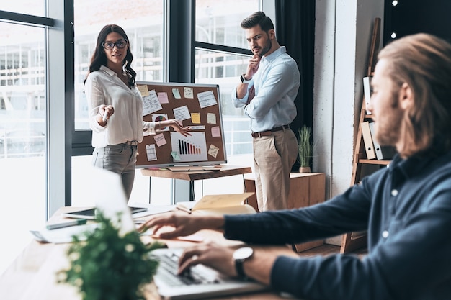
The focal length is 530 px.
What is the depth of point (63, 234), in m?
1.581
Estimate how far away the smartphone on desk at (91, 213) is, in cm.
183.4
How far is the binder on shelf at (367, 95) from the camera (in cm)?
432.8
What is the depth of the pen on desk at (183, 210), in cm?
188.3
